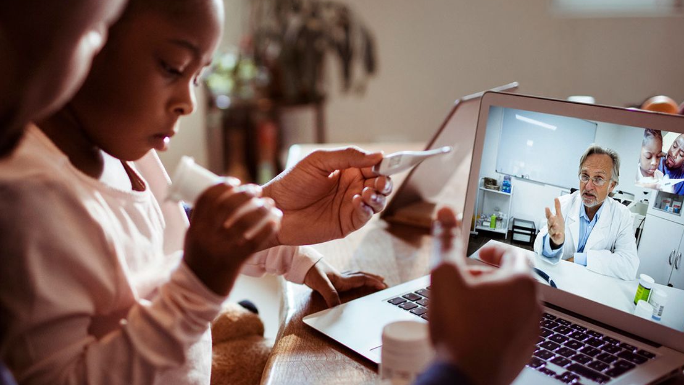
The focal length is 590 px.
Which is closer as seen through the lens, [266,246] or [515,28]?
[266,246]

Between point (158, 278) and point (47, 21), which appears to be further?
point (158, 278)

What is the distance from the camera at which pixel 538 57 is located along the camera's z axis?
3.06 m

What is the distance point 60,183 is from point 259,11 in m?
2.77

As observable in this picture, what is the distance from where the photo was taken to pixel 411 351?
0.56m

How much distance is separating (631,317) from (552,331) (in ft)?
0.33

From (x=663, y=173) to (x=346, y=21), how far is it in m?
2.53

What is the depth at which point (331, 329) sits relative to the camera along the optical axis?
82 cm

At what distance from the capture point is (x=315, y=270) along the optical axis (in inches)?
36.9

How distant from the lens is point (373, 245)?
1184 mm

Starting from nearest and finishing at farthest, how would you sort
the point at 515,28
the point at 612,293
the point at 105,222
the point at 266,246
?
the point at 105,222
the point at 612,293
the point at 266,246
the point at 515,28

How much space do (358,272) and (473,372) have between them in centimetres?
50

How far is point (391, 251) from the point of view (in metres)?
1.15

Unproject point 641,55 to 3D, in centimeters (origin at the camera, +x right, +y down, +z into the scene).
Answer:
(146, -67, 285)

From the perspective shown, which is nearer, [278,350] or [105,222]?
[105,222]

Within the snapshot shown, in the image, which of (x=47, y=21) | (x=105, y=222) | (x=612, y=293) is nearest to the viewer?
(x=47, y=21)

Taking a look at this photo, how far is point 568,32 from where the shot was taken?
2.98 m

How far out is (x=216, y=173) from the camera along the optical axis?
327 cm

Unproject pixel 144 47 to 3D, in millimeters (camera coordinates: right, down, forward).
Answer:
(-212, -156, 632)

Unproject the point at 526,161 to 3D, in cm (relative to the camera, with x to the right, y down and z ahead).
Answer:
(27, -5, 86)

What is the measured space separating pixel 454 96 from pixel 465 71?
153mm

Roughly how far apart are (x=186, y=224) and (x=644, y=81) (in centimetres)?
272

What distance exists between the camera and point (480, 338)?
0.51 meters
